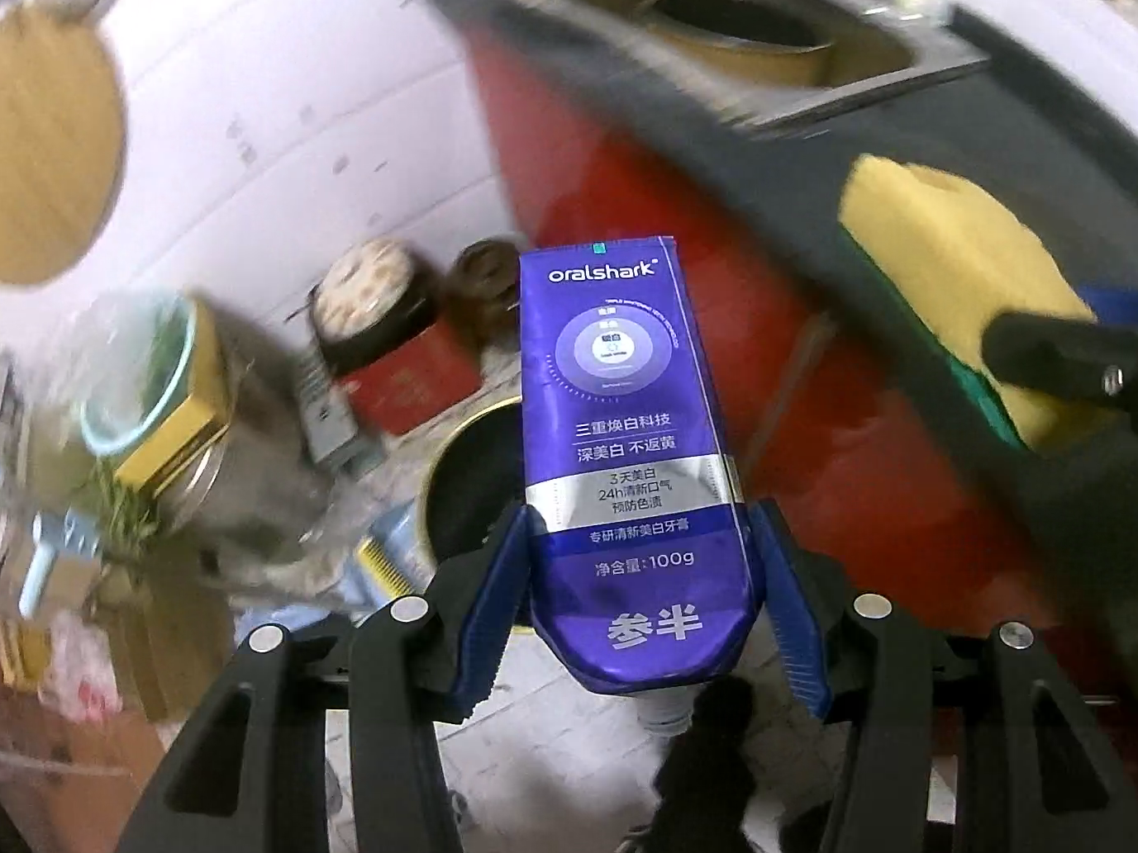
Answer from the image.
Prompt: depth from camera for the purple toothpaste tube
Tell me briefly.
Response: Close to 12.6 cm.

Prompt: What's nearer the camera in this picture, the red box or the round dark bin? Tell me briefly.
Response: The nearer one is the round dark bin.

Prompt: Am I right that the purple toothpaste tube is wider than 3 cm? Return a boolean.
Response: True

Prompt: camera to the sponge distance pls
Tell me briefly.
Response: Its depth is about 11.5 cm.

